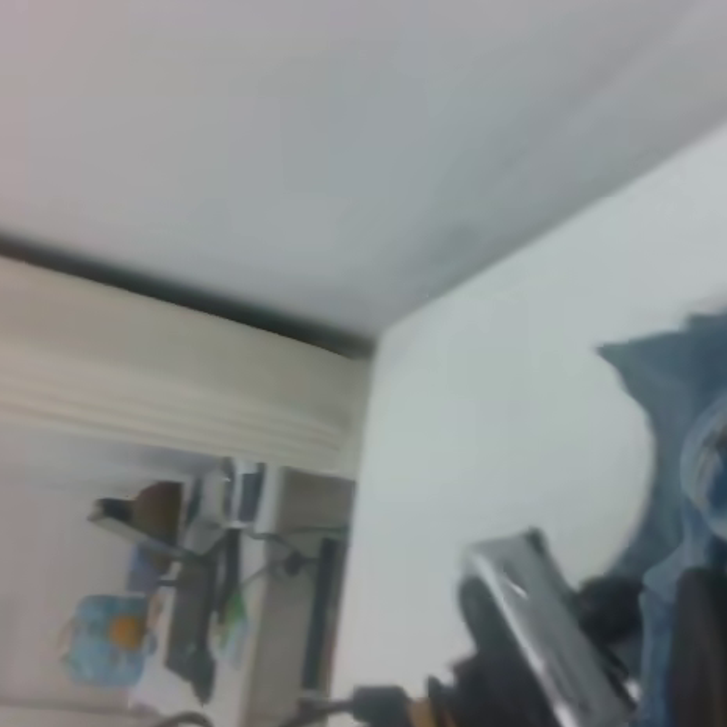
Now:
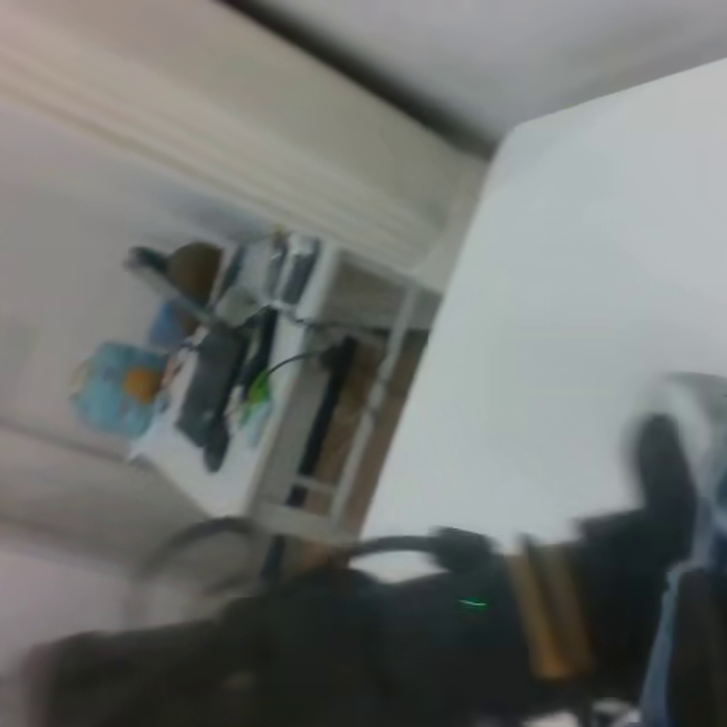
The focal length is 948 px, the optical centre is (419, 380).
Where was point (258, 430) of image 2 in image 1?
[239, 649]
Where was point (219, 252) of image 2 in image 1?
[179, 487]
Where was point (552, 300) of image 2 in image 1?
[434, 472]
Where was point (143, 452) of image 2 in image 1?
[139, 698]
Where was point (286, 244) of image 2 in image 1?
[233, 468]
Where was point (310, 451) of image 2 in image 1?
[309, 663]
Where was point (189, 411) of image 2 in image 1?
[175, 647]
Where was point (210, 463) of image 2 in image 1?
[201, 693]
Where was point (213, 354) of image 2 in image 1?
[188, 586]
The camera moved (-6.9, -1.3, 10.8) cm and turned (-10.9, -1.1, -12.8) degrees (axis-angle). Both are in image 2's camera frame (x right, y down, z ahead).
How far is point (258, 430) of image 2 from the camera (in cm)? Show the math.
Match in image 1: (239, 649)
Lens distortion: small
Without the rotation = (239, 649) rotated by (10.9, 1.1, 12.8) degrees = (229, 420)
Disparity in x = 229 - 258 = -29 px
Pixels from centre = 229 - 419 = -190 px
Depth = (focal length · move right - pixels from centre · move ahead) / disparity = (948 · (-6.9) - (-190) · 10.8) / (-29) = (-6541.2 - (-2052)) / (-29) = -4489.2 / (-29) = 154.8 cm
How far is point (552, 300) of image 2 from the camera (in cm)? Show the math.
Match in image 1: (434, 472)
Lens distortion: small
Without the rotation = (434, 472) rotated by (10.9, 1.1, 12.8) degrees = (451, 296)
Disparity in x = 451 - 552 = -101 px
Pixels from centre = 451 - 419 = 32 px
Depth = (focal length · move right - pixels from centre · move ahead) / disparity = (948 · (-6.9) - 32 · 10.8) / (-101) = (-6541.2 - 345.6) / (-101) = -6886.8 / (-101) = 68.2 cm
